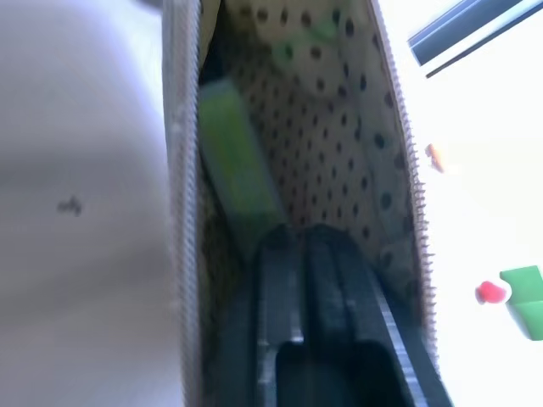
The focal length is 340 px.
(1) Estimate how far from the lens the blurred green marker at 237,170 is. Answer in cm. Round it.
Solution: 11 cm.
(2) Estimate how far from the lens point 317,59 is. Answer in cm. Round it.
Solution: 10 cm.
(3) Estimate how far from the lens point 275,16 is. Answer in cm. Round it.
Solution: 11 cm.
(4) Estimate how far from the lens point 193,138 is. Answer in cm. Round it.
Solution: 7 cm.
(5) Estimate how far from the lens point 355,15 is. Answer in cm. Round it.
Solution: 8 cm.
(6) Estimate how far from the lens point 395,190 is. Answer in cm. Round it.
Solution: 7 cm.
